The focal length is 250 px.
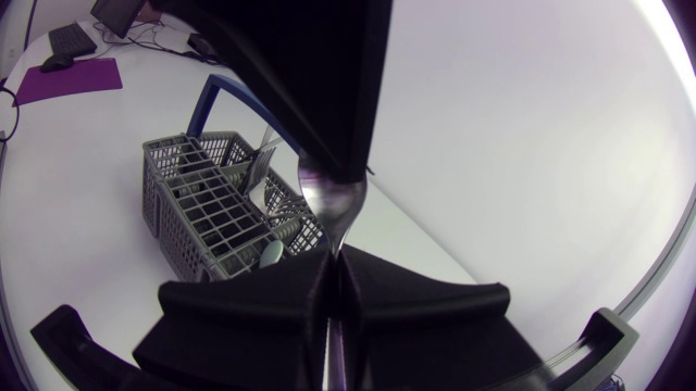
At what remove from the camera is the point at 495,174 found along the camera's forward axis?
634mm

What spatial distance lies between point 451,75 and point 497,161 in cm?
29.0

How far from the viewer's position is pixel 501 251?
65.1 centimetres

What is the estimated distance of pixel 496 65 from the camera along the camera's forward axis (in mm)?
564

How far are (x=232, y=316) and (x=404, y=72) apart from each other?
2.551 feet

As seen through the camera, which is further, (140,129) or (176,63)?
(176,63)

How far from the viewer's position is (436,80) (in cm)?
65.5

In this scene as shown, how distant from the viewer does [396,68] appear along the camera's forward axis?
69.3 centimetres

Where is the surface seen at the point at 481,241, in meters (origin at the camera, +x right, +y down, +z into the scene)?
(0.458, 0.188, 0.682)

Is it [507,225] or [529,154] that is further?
[507,225]

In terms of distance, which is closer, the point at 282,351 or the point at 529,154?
the point at 282,351

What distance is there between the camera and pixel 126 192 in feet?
1.121

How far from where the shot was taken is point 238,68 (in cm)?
5.6

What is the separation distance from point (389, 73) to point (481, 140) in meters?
0.346

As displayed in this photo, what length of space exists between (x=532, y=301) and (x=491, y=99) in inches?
28.00

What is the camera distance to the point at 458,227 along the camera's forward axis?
0.711 metres

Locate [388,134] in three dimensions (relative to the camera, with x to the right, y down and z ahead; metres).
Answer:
(0.158, -0.153, 0.748)

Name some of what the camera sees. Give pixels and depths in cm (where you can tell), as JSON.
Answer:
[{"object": "basket", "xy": [201, 212]}, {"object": "spoon", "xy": [331, 201], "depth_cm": 8.9}]
